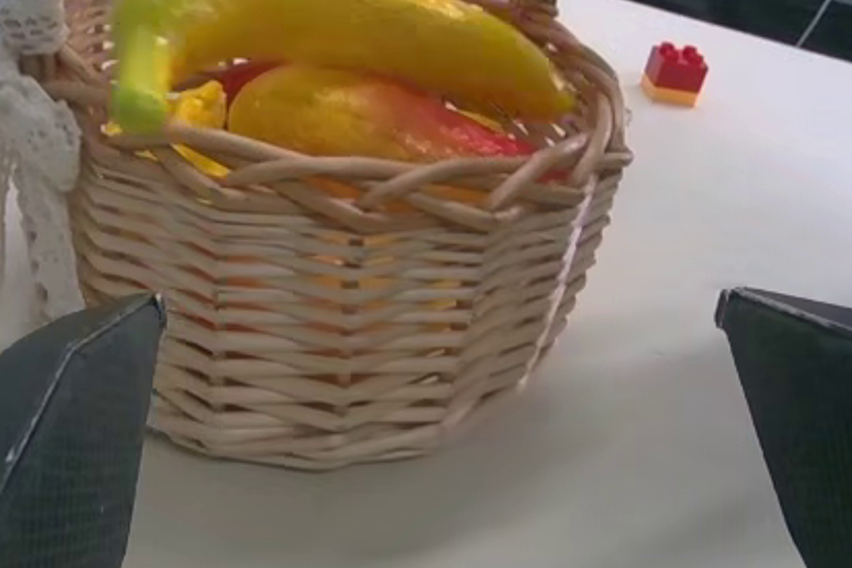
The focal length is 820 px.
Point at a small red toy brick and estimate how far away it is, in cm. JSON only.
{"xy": [673, 71], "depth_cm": 55.4}
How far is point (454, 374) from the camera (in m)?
0.227
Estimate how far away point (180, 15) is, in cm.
22.1
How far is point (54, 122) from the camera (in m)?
0.188
